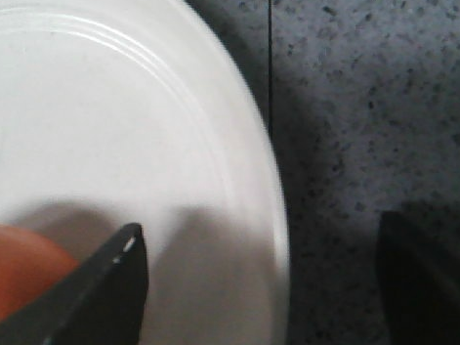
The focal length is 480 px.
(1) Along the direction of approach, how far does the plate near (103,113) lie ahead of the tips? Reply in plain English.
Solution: It's 1.8 in.
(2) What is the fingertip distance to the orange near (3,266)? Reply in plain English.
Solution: I estimate 2.3 in.
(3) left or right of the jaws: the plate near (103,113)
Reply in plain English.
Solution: Left, I think.
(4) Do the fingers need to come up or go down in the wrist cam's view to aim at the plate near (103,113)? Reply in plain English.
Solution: Head up to aim at the plate near (103,113).
